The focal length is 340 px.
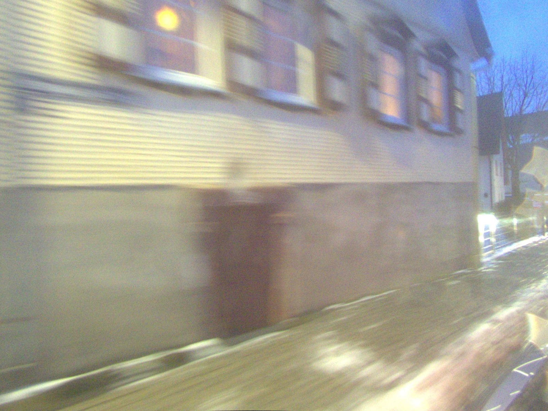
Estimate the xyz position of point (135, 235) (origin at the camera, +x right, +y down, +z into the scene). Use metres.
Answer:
(-1.24, 0.26, 2.98)

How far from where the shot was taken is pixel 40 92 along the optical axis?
2.55 meters

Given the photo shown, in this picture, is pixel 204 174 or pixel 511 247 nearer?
pixel 204 174

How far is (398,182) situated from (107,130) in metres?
4.57

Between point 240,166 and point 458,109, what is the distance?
5433 mm

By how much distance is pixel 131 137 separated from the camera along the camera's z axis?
9.91ft

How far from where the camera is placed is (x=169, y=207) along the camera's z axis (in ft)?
10.5

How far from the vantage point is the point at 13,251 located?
2.36m

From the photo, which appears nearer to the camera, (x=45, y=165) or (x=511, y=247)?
(x=45, y=165)

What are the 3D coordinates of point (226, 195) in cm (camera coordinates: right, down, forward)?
(-52, -10, 364)

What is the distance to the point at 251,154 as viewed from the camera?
389 cm

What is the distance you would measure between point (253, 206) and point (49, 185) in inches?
82.9

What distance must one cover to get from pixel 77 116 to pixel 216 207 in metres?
1.58

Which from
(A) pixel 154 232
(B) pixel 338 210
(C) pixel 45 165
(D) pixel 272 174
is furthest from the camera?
(B) pixel 338 210

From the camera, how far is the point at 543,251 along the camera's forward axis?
9677mm

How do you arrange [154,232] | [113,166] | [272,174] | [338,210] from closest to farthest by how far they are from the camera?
[113,166] → [154,232] → [272,174] → [338,210]

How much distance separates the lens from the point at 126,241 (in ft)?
9.66

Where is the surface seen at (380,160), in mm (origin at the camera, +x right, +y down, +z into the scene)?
(1674, -677, 5478)

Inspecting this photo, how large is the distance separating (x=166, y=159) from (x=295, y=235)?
73.0 inches

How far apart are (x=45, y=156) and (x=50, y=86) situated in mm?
536

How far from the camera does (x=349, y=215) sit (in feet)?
16.2

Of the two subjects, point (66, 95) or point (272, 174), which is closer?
point (66, 95)

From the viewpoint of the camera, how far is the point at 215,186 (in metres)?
3.50
